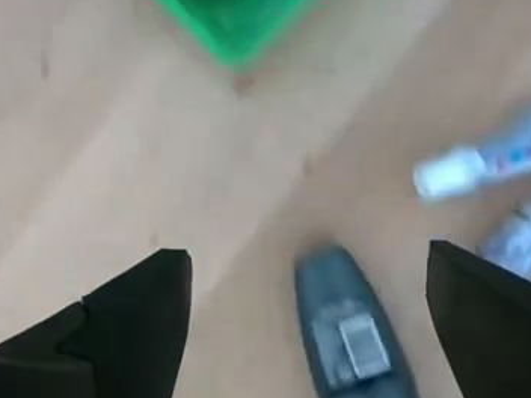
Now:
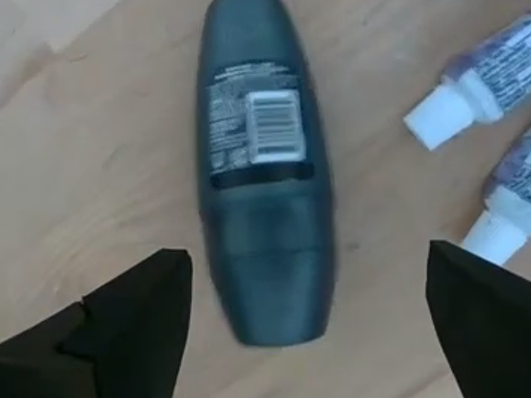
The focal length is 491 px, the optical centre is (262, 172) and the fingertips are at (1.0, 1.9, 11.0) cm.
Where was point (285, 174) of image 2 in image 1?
[378, 378]
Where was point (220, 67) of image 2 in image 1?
[316, 308]
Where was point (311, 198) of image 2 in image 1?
[402, 395]
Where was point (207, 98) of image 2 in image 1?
[310, 329]
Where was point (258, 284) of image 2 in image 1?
out of view
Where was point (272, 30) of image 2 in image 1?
[344, 273]
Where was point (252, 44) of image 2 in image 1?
[332, 285]
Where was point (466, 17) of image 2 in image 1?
[472, 224]
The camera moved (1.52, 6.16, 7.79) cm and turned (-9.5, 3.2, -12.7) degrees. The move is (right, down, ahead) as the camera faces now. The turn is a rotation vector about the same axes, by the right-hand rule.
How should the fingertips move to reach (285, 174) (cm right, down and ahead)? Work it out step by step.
Match in image 1: (378, 378)
Lens distortion: small
Without the rotation = (378, 378) rotated by (9.5, -3.2, 12.7) degrees = (308, 303)
Parallax in y = 303 - 174 = 129 px
Pixels from centre = 303 - 172 = 131 px
Depth = (focal length * move down - pixels from centre * move ahead) / parallax = (491 * 6.16 - 131 * 7.79) / 129 = (3024.56 - 1020.49) / 129 = 2004.07 / 129 = 15.5 cm
Right of the camera = (x - centre x) * depth / focal length = (285 - 262) * 15.5 / 491 = 0.7 cm
Down from the camera = (y - centre y) * depth / focal length = (174 - 172) * 15.5 / 491 = 0.1 cm
Offset = (right, down, depth) - fingertips = (0.7, 0.1, 15.5) - (1.0, 1.9, 11.0) = (-0.3, -1.8, 4.5) cm
Between the fingers? no
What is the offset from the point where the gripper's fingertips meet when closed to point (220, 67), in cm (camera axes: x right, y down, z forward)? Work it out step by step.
Match in image 1: (316, 308)
Lens distortion: small
Without the rotation = (316, 308) rotated by (9.5, -3.2, 12.7) degrees = (266, 229)
Parallax in y = 229 - 67 = 162 px
Pixels from centre = 229 - 172 = 57 px
Depth = (focal length * move down - pixels from centre * move ahead) / parallax = (491 * 6.16 - 57 * 7.79) / 162 = (3024.56 - 444.03) / 162 = 2580.53 / 162 = 15.9 cm
Right of the camera = (x - centre x) * depth / focal length = (220 - 262) * 15.9 / 491 = -1.4 cm
Down from the camera = (y - centre y) * depth / focal length = (67 - 172) * 15.9 / 491 = -3.4 cm
Offset = (right, down, depth) - fingertips = (-1.4, -3.4, 15.9) - (1.0, 1.9, 11.0) = (-2.4, -5.3, 4.9) cm
Between the fingers? no
